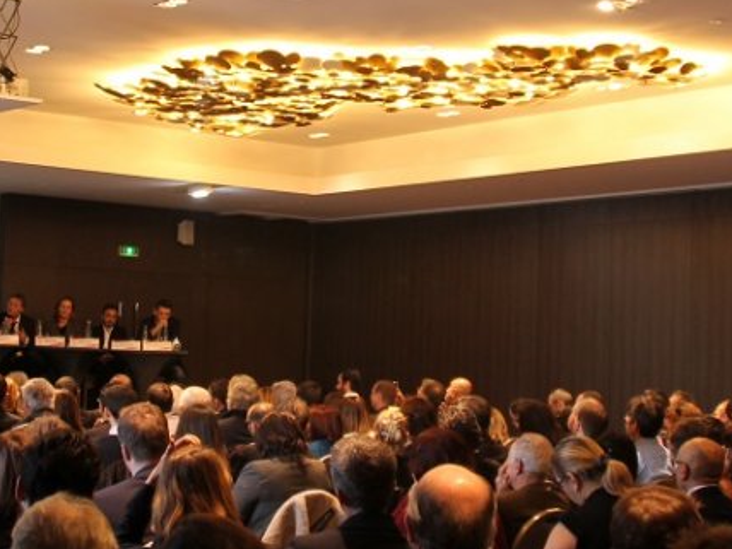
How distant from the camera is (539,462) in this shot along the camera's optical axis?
6.25 m

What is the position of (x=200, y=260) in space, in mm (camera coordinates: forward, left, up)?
(19317, 2245, 190)

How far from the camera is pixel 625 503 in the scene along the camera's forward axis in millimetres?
3680

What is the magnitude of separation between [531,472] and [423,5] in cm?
474

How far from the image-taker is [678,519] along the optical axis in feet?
11.9

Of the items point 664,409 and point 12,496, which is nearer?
point 12,496

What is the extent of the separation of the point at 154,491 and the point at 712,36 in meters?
7.28

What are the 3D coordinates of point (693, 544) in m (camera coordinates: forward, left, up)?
(2.03, -0.46, -0.38)

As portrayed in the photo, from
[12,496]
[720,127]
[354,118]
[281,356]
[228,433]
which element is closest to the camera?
[12,496]

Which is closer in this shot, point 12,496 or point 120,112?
point 12,496

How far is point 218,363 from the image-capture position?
19479mm

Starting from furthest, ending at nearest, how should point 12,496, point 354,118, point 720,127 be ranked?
point 354,118
point 720,127
point 12,496

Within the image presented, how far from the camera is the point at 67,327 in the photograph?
16.7 meters

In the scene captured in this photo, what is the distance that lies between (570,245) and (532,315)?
1000 millimetres

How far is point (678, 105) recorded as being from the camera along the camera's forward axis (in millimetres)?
13366

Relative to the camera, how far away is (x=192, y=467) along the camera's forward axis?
433 cm

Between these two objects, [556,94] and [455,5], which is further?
[556,94]

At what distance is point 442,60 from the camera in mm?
11884

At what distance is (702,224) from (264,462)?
10344mm

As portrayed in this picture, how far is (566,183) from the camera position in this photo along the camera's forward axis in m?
15.5

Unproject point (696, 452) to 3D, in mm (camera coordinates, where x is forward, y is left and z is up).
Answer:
(5720, -1305, -698)

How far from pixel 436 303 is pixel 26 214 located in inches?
211

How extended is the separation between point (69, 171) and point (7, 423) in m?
8.07
